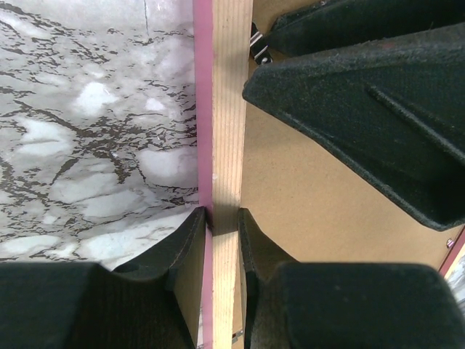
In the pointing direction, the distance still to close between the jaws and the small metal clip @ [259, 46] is 0.04 metres.
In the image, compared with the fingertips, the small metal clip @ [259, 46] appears higher.
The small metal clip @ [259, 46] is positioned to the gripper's right.
